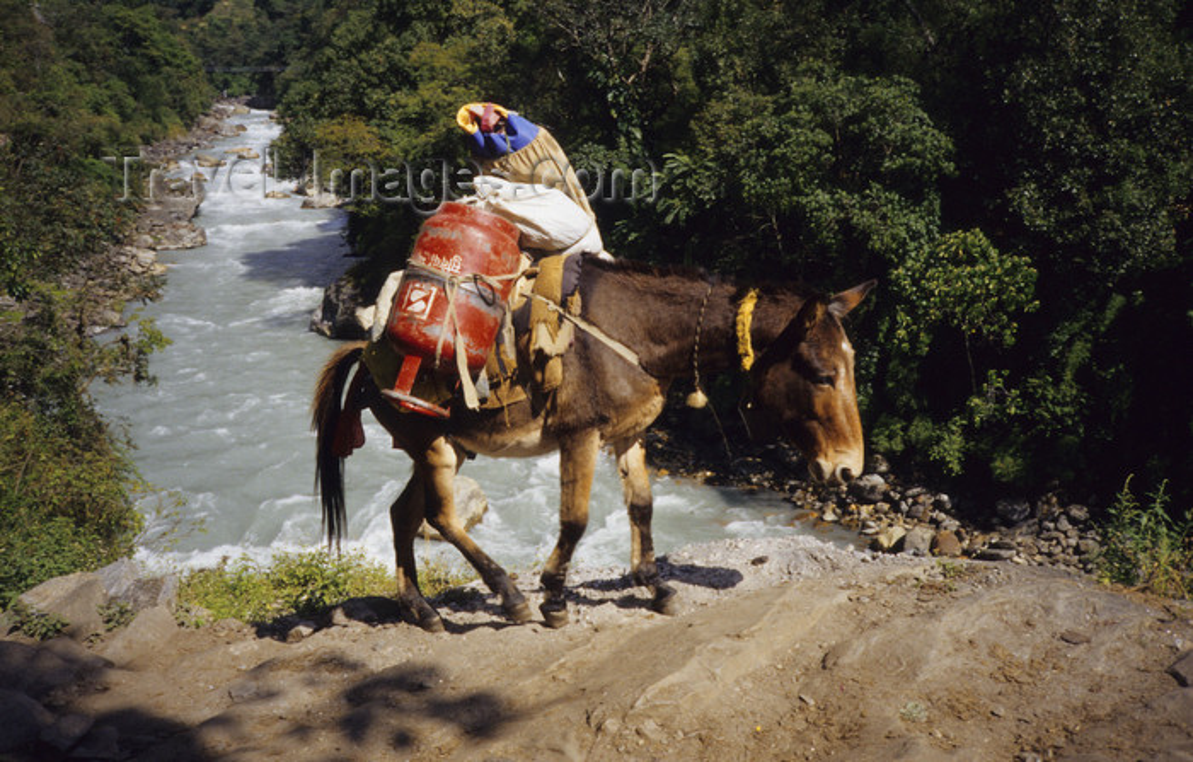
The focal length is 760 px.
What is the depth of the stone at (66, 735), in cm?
349.8
